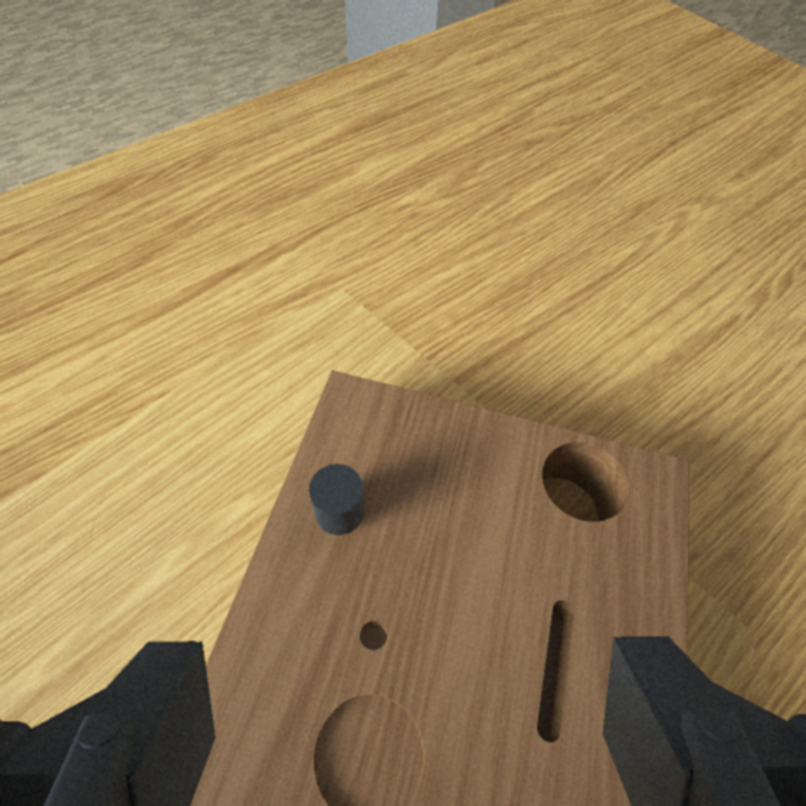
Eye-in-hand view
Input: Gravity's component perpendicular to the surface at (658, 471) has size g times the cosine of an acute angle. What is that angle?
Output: 0°
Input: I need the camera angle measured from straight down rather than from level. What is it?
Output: 32°
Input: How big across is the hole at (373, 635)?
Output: 0.01 metres
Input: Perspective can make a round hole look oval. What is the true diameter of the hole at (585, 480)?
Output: 0.04 metres
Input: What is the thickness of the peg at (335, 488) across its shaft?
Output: 0.02 metres
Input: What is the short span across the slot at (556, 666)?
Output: 0.01 metres
